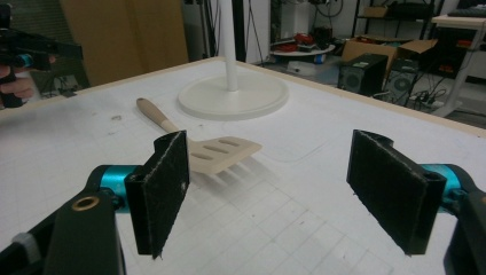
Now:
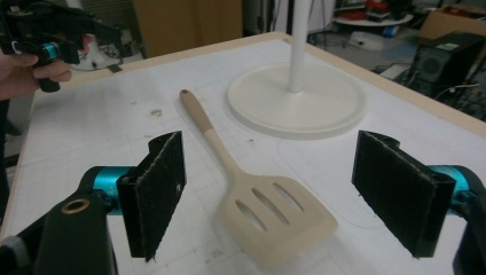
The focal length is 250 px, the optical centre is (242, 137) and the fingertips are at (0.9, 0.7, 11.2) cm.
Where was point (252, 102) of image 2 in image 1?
[199, 100]
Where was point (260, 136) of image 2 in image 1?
[208, 122]
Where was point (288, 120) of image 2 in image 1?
[229, 108]
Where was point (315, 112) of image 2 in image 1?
[250, 101]
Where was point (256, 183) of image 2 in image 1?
[205, 143]
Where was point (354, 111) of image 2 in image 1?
[279, 97]
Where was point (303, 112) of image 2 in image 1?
[240, 102]
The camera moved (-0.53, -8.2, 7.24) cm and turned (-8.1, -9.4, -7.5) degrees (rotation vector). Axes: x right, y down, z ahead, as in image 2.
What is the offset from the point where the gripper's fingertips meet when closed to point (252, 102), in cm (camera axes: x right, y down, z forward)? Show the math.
Match in image 1: (199, 100)
Lens distortion: small
Corrected for the turn = (199, 100) rotated by (8.1, 9.4, 7.5) degrees = (247, 61)
Shift in y = 61 - 102 = -41 px
Pixels from centre = 61 - 137 = -76 px
Depth = (focal length * move down - pixels from centre * move ahead) / shift = (250 * (-8.2) - (-76) * 7.24) / (-41) = (-2050 - (-550.24)) / (-41) = -1499.76 / (-41) = 36.6 cm
Right of the camera = (x - centre x) * depth / focal length = (252 - 242) * 36.6 / 250 = 1.5 cm
Down from the camera = (y - centre y) * depth / focal length = (102 - 137) * 36.6 / 250 = -5.1 cm
From the fingertips = (right, down, depth) - fingertips = (1.5, -5.1, 36.6) - (0.9, 0.7, 11.2) = (0.6, -5.8, 25.4) cm
Would the fingertips close on that exact spot? no
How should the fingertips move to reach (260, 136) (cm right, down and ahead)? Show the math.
Match in image 1: (208, 122)
Lens distortion: small
Corrected for the turn = (208, 122) rotated by (8.1, 9.4, 7.5) degrees = (254, 85)
Shift in y = 85 - 136 = -51 px
Pixels from centre = 85 - 137 = -52 px
Depth = (focal length * move down - pixels from centre * move ahead) / shift = (250 * (-8.2) - (-52) * 7.24) / (-51) = (-2050 - (-376.48)) / (-51) = -1673.52 / (-51) = 32.8 cm
Right of the camera = (x - centre x) * depth / focal length = (260 - 242) * 32.8 / 250 = 2.4 cm
Down from the camera = (y - centre y) * depth / focal length = (136 - 137) * 32.8 / 250 = -0.1 cm
From the fingertips = (right, down, depth) - fingertips = (2.4, -0.1, 32.8) - (0.9, 0.7, 11.2) = (1.5, -0.8, 21.6) cm
Would the fingertips close on that exact spot? no
